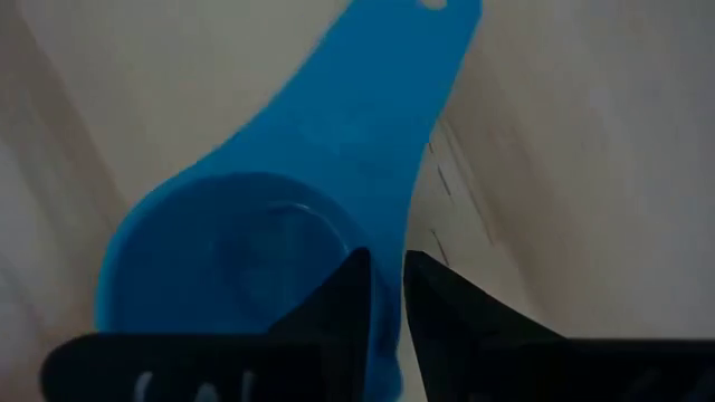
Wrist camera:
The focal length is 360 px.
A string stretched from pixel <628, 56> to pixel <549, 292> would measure 0.084m.
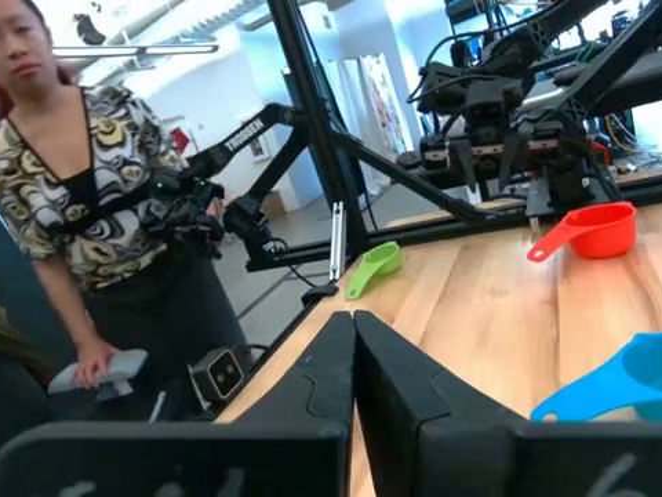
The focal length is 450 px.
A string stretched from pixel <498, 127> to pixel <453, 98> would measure 0.083m.
